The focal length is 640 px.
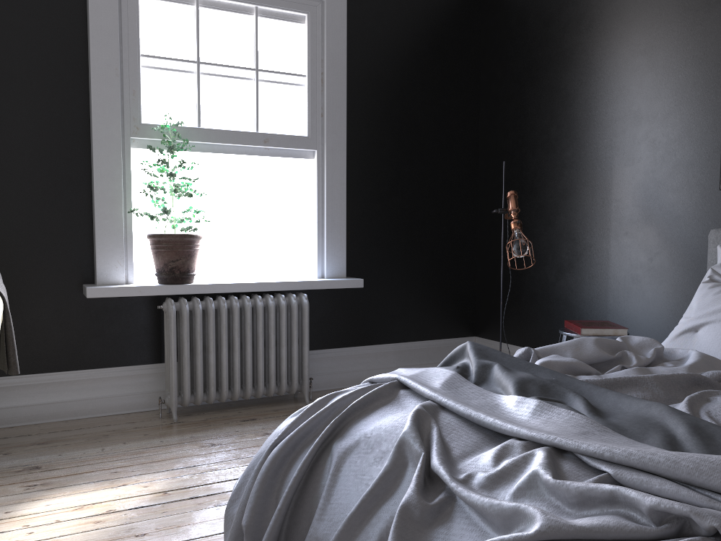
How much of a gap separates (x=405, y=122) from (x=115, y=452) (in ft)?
11.1

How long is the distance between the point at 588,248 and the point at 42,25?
400cm

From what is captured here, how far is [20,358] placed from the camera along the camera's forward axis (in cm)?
417

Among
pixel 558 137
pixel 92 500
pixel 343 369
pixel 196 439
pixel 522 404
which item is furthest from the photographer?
pixel 343 369

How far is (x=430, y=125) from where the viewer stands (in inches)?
218

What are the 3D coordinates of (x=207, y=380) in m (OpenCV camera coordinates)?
(-1.07, 0.77, 4.47)

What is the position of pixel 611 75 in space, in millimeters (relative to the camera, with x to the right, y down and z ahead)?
(1739, -1349, 4467)

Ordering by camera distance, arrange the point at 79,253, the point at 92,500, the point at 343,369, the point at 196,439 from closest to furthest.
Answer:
the point at 92,500
the point at 196,439
the point at 79,253
the point at 343,369

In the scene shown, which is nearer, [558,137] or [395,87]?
[558,137]

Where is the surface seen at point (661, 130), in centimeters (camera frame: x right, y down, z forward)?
(193, -90, 413)

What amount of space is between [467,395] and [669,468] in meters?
0.85

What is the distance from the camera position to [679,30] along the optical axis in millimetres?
4002

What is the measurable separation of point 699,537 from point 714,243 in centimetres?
292

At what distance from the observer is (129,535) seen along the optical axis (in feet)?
8.67

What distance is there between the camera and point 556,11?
4921mm

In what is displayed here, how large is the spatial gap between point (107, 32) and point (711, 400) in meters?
4.02

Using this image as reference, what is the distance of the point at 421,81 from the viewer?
5.47 m

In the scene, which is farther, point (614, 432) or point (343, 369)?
point (343, 369)

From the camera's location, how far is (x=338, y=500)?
1957mm

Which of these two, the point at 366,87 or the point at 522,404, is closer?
the point at 522,404

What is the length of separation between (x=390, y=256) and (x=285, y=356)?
1.36 m

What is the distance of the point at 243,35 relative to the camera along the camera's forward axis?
4664 mm

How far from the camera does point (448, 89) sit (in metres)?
5.60
